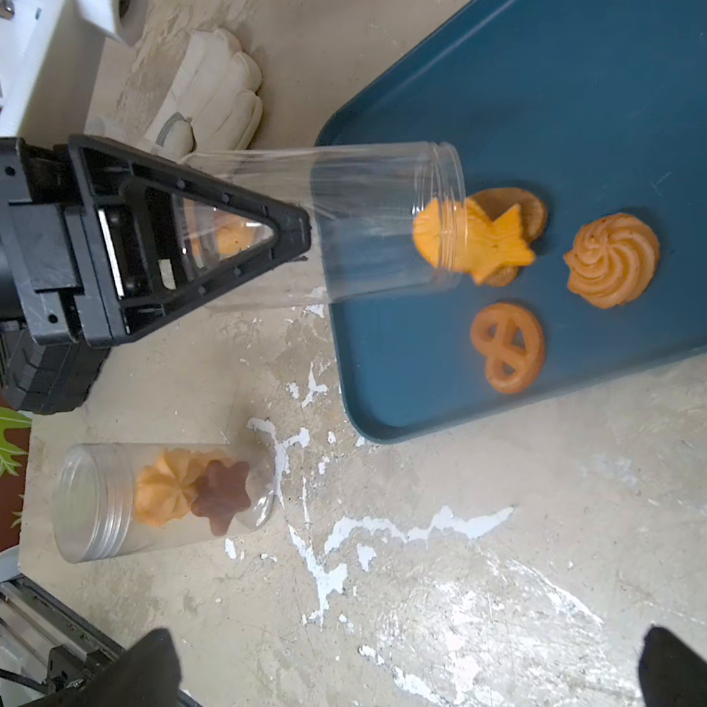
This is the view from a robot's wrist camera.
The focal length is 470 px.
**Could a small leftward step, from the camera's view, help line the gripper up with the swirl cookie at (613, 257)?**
No.

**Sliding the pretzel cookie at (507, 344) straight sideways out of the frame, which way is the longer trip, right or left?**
Left.

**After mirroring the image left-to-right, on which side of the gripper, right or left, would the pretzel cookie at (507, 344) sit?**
Left.

